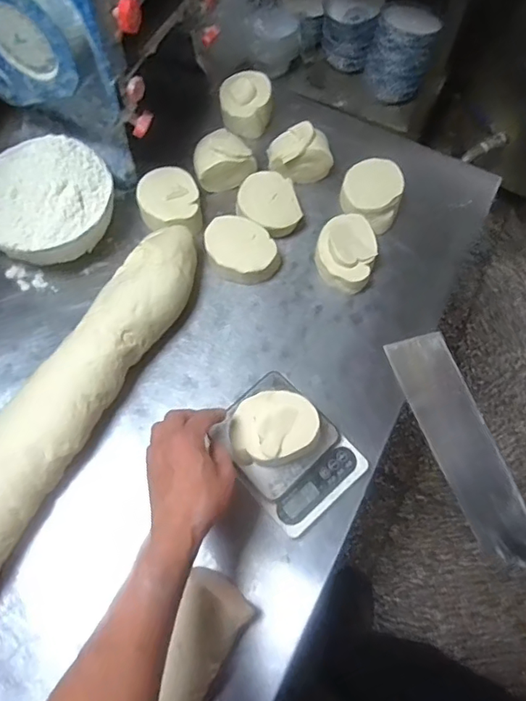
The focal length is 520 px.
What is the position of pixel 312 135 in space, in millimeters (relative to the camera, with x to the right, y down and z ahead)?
(76, -328, 798)

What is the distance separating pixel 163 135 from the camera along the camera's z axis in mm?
830

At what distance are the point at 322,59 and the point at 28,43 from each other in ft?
4.936

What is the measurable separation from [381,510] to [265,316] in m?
0.923

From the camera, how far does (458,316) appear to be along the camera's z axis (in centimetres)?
170.4

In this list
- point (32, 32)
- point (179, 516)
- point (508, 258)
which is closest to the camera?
point (179, 516)

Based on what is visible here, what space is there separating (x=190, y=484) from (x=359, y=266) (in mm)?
416

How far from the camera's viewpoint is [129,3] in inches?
22.32

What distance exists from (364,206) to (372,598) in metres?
1.060

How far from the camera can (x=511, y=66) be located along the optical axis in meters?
1.459

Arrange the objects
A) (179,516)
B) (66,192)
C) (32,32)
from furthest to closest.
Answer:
1. (66,192)
2. (32,32)
3. (179,516)

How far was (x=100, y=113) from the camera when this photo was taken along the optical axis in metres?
0.707

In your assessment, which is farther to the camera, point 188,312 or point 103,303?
point 188,312

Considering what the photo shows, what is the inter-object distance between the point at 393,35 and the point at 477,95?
0.320 m

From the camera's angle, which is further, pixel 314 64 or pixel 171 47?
pixel 314 64

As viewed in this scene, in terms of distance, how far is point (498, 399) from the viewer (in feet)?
5.263

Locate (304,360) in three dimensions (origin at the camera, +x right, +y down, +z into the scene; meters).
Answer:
(0.059, 0.014, 0.740)

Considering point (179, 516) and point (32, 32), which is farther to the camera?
point (32, 32)

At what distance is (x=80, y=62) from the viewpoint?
0.599m

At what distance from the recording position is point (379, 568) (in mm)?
1405

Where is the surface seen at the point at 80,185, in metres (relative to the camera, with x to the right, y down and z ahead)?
(-0.255, -0.229, 0.727)

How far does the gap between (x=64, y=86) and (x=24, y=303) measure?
30.2cm

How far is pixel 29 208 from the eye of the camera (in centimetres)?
70.2
